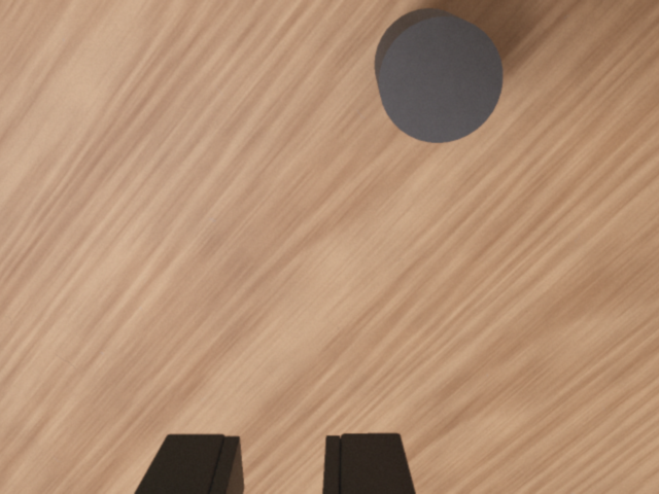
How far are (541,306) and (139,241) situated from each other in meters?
0.162

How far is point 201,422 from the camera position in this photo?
0.290m

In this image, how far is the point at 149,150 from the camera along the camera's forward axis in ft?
0.794

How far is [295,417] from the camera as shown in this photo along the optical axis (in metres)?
0.288

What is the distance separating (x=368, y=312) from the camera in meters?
0.266

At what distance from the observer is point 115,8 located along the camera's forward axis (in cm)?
22.3

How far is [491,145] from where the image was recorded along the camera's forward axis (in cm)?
23.7

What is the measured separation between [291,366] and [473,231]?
0.095 metres

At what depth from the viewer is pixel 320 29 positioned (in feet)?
0.733

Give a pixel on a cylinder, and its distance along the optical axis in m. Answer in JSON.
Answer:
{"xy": [438, 75], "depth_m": 0.191}

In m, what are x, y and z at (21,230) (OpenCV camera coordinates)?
(-0.119, -0.006, 0.256)

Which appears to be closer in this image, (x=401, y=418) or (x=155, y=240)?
(x=155, y=240)

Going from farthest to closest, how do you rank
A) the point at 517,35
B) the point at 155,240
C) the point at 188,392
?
the point at 188,392
the point at 155,240
the point at 517,35

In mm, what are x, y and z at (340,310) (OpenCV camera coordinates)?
(4, 26, 266)

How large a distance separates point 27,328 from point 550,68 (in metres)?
0.228

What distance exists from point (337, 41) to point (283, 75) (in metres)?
0.022

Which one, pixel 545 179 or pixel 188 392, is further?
pixel 188 392

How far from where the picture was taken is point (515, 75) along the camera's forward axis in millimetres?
227
